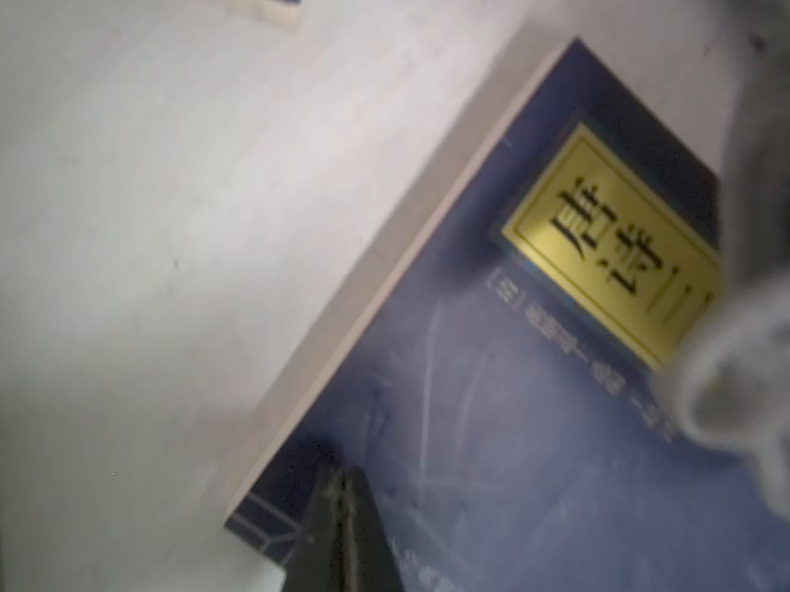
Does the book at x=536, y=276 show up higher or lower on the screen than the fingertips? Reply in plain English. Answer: The book at x=536, y=276 is higher in the camera image.
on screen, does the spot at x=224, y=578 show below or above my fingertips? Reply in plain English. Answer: In the 2D image, the spot at x=224, y=578 is below the fingertips.
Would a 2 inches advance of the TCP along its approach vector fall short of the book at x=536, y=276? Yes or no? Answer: No
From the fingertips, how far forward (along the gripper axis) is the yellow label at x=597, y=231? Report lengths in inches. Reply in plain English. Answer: 1.4 inches forward.
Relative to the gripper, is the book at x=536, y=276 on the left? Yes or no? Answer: No
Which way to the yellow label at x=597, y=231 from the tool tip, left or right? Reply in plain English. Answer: It's right for the yellow label at x=597, y=231.
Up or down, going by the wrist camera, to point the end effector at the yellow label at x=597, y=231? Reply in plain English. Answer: Head up to aim at the yellow label at x=597, y=231.
